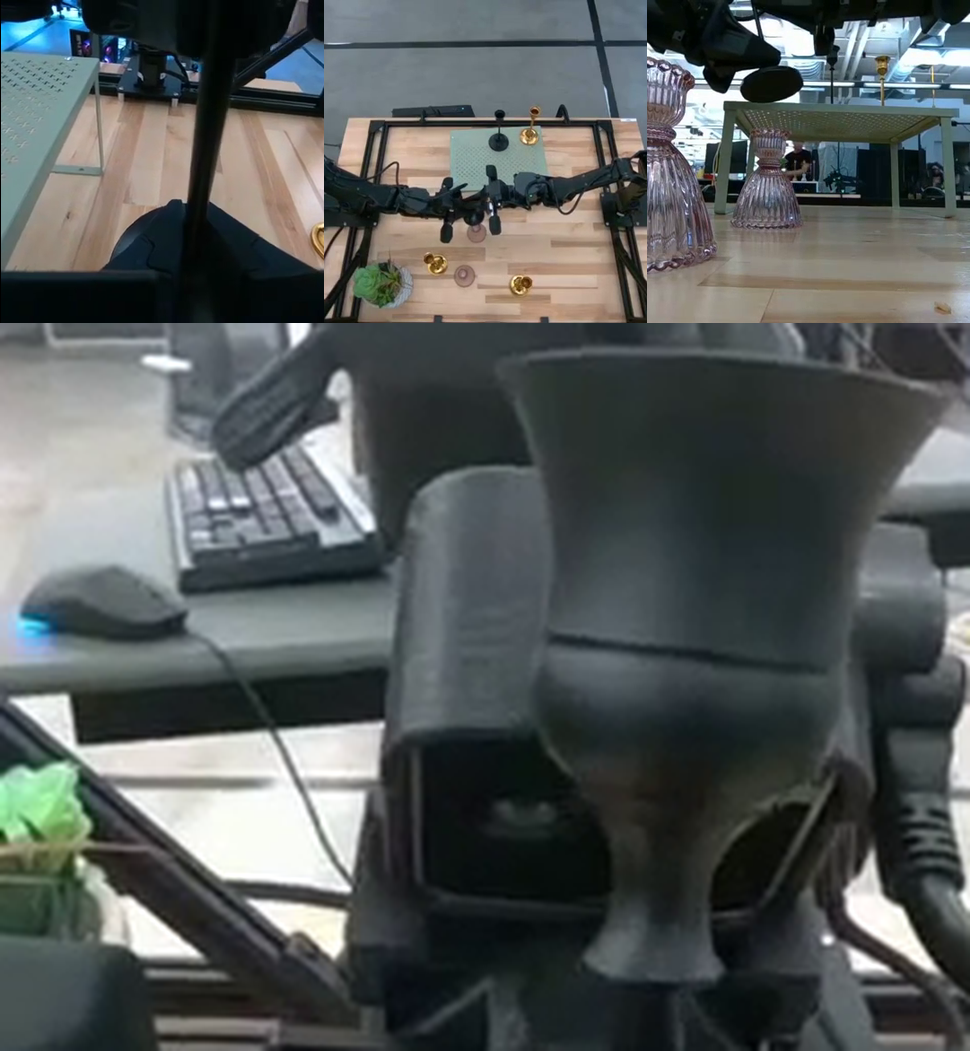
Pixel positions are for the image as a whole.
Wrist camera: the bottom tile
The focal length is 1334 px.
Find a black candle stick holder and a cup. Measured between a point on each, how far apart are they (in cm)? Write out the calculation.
Black candle stick holder: pixel (698, 509), depth ≈ 10.2 cm
Cup: pixel (636, 959), depth ≈ 11.4 cm
Difference across the image ≈ 3.5 cm
Depth difference = 11.4 − 10.2 = 1.2 cm
Distance = √(difference across the image² + depth difference²) = √(3.5² + 1.2²) = 3.7 cm
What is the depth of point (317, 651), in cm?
86.7
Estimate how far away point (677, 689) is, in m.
0.106
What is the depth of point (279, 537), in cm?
100.5
